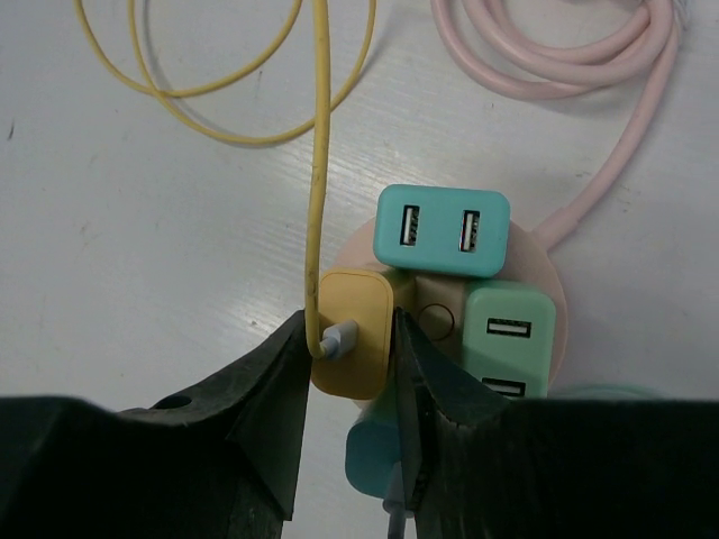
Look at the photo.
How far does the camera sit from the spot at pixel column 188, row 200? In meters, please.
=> 0.238 meters
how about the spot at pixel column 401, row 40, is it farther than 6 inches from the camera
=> yes
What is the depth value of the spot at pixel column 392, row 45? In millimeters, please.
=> 209 millimeters
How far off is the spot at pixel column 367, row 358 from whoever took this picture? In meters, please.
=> 0.132 meters
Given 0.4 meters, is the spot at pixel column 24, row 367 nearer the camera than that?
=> yes
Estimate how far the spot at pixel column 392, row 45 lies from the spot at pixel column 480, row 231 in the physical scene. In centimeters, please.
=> 12.5 centimeters
